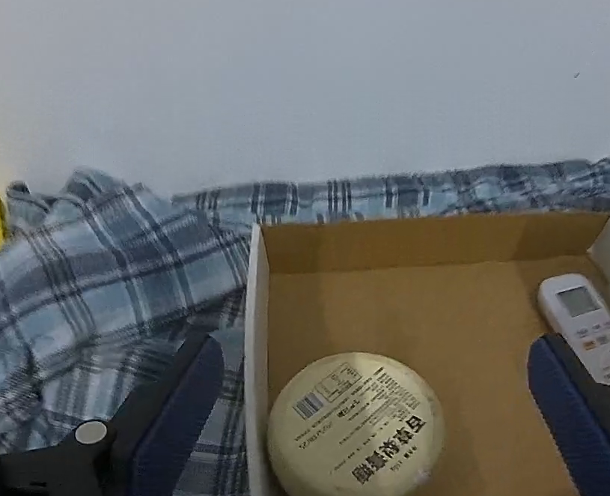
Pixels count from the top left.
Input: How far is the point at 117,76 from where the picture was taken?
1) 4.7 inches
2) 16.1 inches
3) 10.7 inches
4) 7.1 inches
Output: 3) 10.7 inches
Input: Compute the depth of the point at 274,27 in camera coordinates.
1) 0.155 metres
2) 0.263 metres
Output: 2) 0.263 metres
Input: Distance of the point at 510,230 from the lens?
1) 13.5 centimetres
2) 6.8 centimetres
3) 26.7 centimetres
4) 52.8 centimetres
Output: 3) 26.7 centimetres
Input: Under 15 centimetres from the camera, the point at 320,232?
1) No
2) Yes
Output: 1) No
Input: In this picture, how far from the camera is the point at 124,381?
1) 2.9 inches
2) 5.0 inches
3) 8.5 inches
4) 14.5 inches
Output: 3) 8.5 inches
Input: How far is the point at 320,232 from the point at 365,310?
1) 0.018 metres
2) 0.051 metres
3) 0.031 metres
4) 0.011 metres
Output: 2) 0.051 metres
